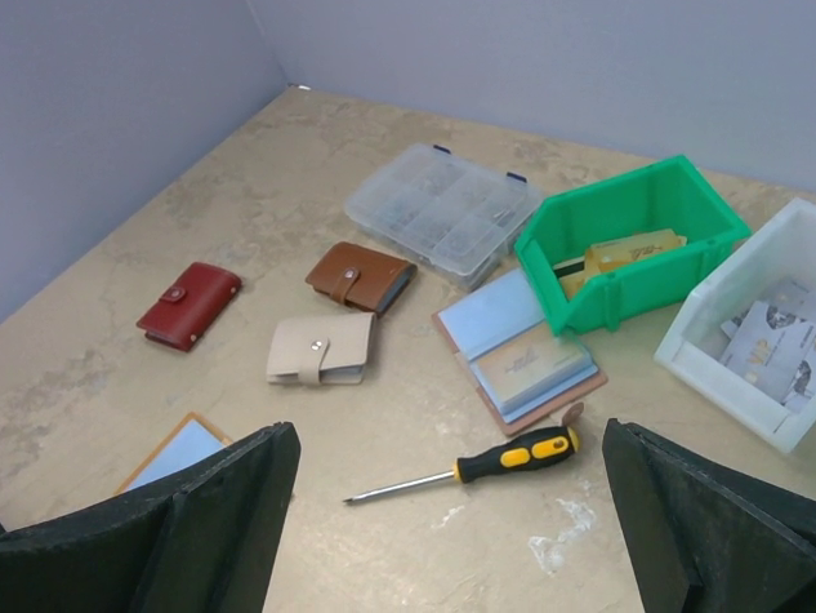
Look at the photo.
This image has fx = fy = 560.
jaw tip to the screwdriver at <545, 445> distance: 31.2 centimeters
